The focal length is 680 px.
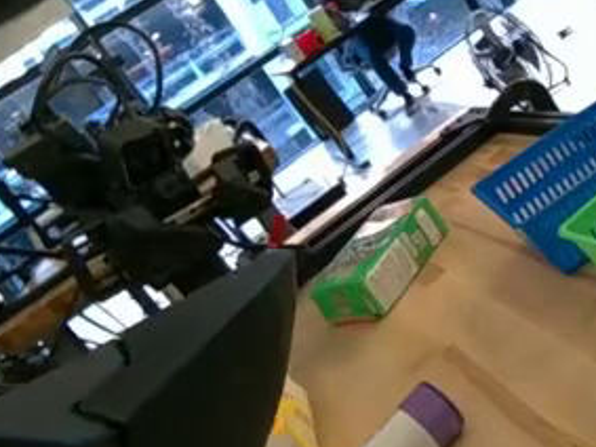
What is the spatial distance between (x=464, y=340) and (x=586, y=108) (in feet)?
0.686

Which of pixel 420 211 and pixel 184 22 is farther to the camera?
pixel 184 22

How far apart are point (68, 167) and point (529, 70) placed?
121.49 inches

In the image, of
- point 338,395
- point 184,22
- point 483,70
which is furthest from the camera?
point 184,22

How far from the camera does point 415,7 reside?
4121 millimetres

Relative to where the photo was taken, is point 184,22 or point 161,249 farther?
point 184,22

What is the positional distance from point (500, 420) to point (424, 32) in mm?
4063

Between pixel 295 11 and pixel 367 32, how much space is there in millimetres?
444

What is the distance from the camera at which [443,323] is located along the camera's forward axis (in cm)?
50.2

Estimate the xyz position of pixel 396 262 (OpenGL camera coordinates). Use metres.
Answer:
(0.085, -0.033, -0.586)

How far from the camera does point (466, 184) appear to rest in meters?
0.705

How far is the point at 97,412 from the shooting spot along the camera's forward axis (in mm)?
67

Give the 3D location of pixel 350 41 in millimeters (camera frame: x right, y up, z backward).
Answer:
(318, 1096, -4088)

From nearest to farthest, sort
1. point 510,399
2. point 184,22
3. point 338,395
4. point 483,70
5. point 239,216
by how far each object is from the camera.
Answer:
point 510,399
point 338,395
point 239,216
point 483,70
point 184,22

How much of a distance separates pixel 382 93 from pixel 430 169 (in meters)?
3.569

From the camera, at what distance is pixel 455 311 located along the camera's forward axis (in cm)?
50.8

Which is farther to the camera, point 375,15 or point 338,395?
point 375,15

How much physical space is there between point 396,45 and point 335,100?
1.658ft

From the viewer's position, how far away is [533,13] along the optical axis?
4.051 m

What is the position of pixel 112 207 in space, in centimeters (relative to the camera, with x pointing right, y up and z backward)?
(-14.9, 1.5, -61.2)

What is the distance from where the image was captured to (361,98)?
424.3 cm

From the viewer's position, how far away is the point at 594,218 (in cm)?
38.7

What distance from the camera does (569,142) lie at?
0.508m
